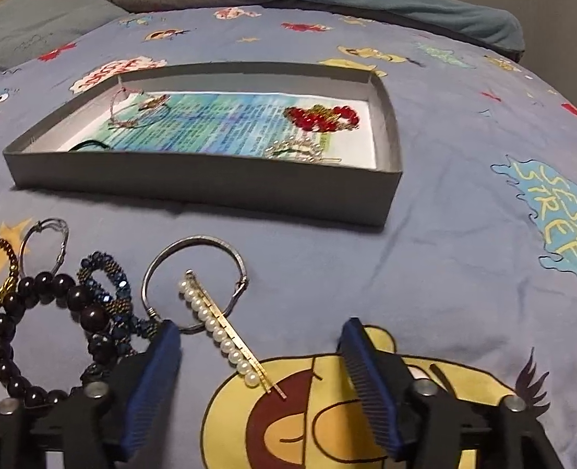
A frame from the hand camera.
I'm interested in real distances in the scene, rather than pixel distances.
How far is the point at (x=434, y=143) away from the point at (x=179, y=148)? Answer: As the crow flies, the point at (x=434, y=143) to the point at (x=179, y=148) is 212 mm.
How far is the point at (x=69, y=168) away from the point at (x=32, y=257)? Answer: As the crow flies, the point at (x=69, y=168) to the point at (x=32, y=257) is 65 mm.
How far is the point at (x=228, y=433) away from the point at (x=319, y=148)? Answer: As the crow flies, the point at (x=228, y=433) to the point at (x=319, y=148) is 192 mm.
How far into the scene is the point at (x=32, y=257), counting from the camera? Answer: The distance between the camera and the point at (x=32, y=257) comes out to 153 mm.
